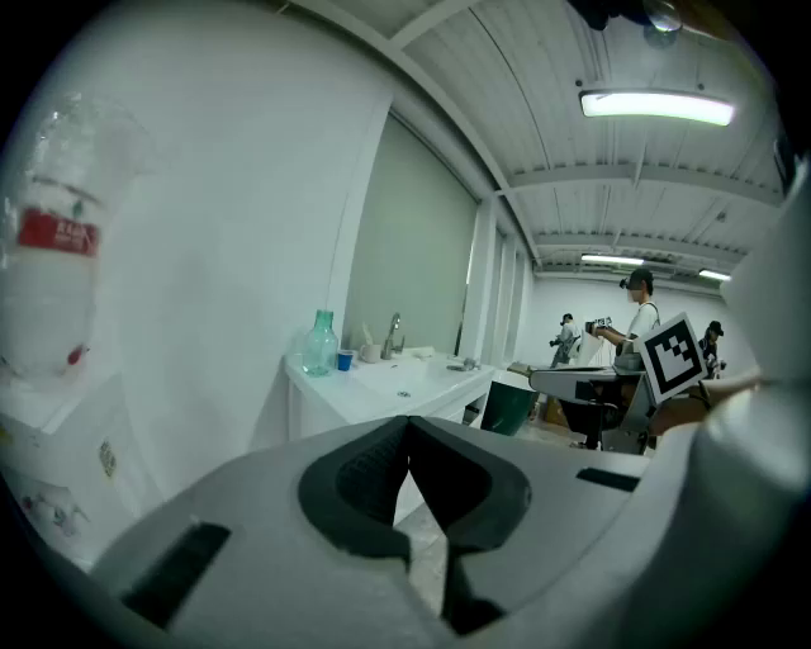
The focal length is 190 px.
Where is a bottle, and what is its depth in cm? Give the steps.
Pixel: (319, 355)
Endpoints: (305, 341), (338, 345)
Apparent span = sqrt((338 - 305)^2 + (345 - 341)^2) = 33 px
Physical span ≈ 12.0 cm
Distance from the camera = focal length * physical span / apparent span = 190 * 12.0 / 33 = 69.1 cm
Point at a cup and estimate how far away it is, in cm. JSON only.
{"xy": [370, 353], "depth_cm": 87.2}
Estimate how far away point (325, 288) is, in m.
0.764
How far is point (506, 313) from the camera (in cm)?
271.1
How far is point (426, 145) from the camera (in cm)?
128.0
